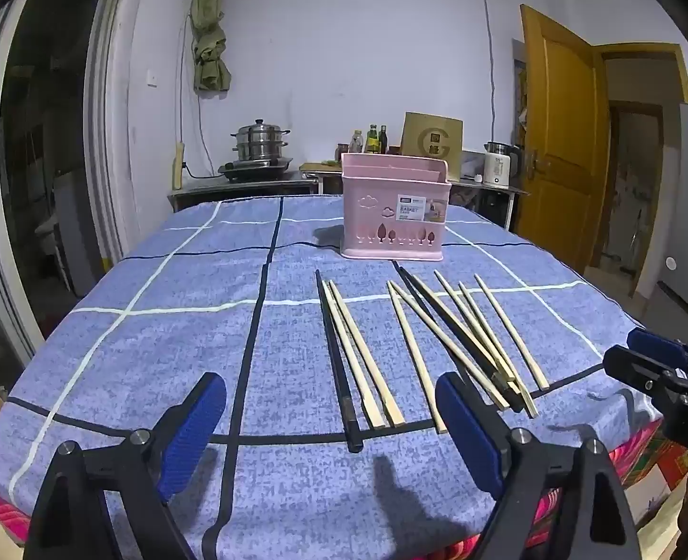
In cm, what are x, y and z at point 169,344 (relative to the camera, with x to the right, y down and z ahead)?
(-15.0, 5.4, 21.5)

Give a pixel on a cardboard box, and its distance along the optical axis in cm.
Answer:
[432,140], 120.5 cm

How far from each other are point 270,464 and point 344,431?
48 mm

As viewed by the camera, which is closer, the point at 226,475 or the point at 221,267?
the point at 226,475

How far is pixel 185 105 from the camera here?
118.5 centimetres

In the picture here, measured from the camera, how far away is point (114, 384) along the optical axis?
6.44 inches

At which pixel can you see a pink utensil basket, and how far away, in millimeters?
(394,210), 371 millimeters

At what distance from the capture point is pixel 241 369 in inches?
7.79

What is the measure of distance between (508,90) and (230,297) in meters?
2.13

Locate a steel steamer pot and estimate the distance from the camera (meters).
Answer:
(259, 145), 1.300 meters

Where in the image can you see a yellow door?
(559, 128)

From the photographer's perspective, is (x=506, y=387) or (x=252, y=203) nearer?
(x=506, y=387)

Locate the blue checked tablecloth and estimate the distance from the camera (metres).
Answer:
[168,342], 0.217 metres

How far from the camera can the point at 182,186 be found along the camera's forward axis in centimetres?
127.7

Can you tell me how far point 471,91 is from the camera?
4.795ft

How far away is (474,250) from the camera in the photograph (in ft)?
1.44

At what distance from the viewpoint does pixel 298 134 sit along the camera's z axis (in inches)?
62.29

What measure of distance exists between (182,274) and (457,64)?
77.34 inches

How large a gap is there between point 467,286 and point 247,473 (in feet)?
0.98

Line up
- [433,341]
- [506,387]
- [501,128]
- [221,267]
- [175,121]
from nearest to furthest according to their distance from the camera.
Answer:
[506,387] < [433,341] < [221,267] < [175,121] < [501,128]

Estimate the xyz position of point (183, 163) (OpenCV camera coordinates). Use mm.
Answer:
(-790, -591, 1218)

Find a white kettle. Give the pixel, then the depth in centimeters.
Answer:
[499, 164], 124.8 centimeters

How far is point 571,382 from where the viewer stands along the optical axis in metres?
0.18
